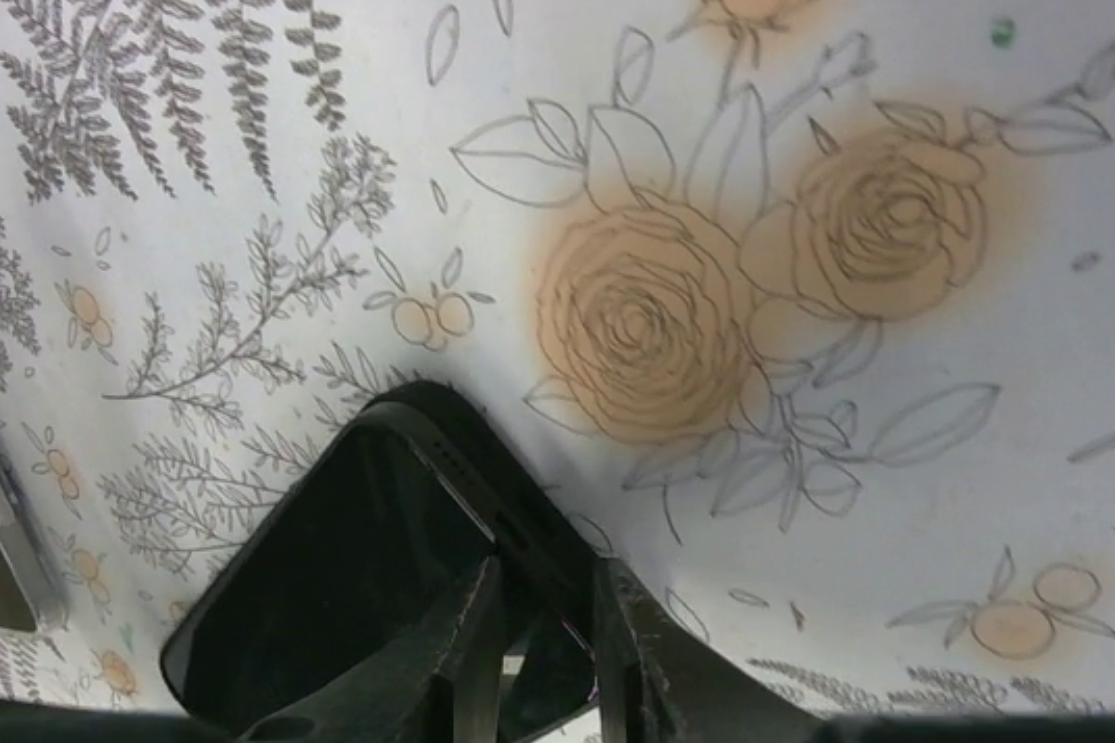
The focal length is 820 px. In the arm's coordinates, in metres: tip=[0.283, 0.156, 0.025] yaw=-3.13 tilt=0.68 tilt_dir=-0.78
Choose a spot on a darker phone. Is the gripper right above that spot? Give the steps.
Darker phone: at (417, 494)
Where the gripper would land: (558, 569)
Gap right in the image: about -0.028 m
Gap up in the image: about 0.011 m
Image right, in the arm's axes = (cos(yaw), sin(yaw)) = (cos(-3.13), sin(-3.13)) = (-1.000, -0.012)
Image up, in the arm's axes = (-sin(yaw), cos(yaw)) = (0.012, -1.000)
Move = gap right * image right + gap up * image up = -0.028 * (-1.000, -0.012) + 0.011 * (0.012, -1.000) = (0.028, -0.011) m
Goal = tip + move = (0.283, 0.156) + (0.028, -0.011) = (0.311, 0.145) m
Distance to move = sqrt(0.028^2 + (-0.011)^2) = 0.030 m
Lined up (within 0.02 m)? 0.030 >= 0.02, so no
